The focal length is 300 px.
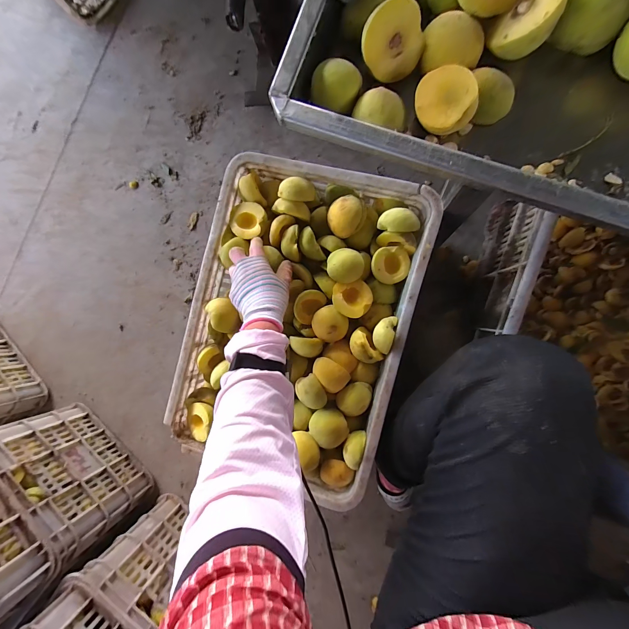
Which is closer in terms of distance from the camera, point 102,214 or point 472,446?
point 472,446

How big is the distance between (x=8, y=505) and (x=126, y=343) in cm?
39.6

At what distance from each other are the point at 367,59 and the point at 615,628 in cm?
61.8

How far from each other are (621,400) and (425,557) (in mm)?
435

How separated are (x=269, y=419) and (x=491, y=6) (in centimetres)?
48.4

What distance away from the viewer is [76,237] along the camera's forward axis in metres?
0.864

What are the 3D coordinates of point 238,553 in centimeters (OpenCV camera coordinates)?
(-5.4, 16.8, 20.9)

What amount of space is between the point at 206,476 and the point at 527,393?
30.9cm

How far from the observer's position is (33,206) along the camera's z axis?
890 mm

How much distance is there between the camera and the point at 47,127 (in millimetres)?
880

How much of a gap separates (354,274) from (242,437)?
294 millimetres

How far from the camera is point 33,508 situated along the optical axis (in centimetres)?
59.1

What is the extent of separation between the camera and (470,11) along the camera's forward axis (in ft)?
0.983

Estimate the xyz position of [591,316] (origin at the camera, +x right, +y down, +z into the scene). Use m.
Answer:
(0.490, 0.004, 0.526)

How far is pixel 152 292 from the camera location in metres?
0.833

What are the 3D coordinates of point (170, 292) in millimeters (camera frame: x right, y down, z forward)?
(-402, -63, 828)

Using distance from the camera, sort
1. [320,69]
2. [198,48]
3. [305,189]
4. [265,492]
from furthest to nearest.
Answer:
1. [198,48]
2. [305,189]
3. [320,69]
4. [265,492]

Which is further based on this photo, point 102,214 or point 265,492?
point 102,214

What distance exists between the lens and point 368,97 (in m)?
0.316

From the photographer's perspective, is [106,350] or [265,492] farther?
[106,350]

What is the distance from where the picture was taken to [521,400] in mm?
273

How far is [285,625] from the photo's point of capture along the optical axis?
0.611 feet

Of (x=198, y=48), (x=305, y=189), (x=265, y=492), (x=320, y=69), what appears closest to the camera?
(x=265, y=492)
